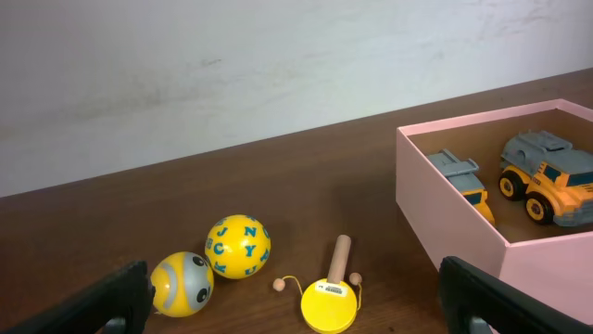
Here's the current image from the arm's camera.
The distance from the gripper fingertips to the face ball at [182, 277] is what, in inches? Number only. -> 8.0
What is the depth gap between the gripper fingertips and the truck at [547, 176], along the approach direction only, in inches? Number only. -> 7.6
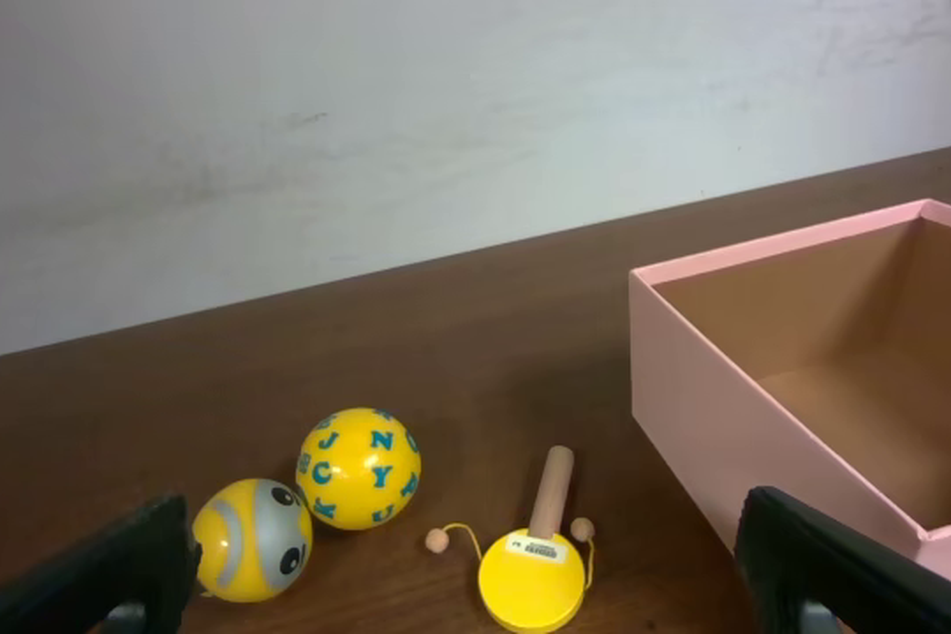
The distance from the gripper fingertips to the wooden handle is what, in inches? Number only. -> 9.0
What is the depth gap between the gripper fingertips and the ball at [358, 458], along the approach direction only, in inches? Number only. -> 6.0
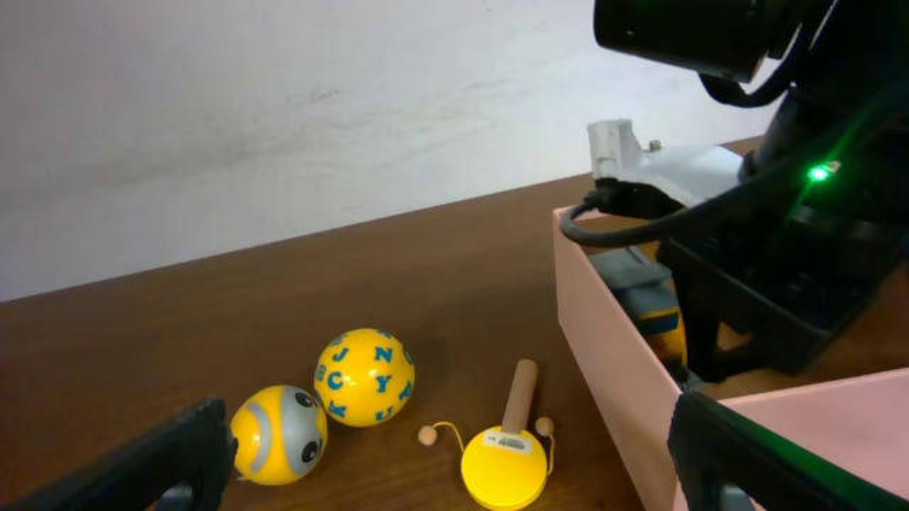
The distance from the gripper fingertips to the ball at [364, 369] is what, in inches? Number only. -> 7.8
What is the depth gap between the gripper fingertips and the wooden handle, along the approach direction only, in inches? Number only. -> 6.9
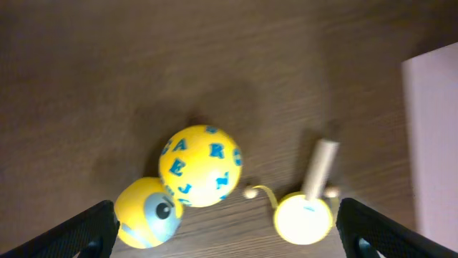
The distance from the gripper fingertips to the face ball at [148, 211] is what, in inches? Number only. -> 4.2
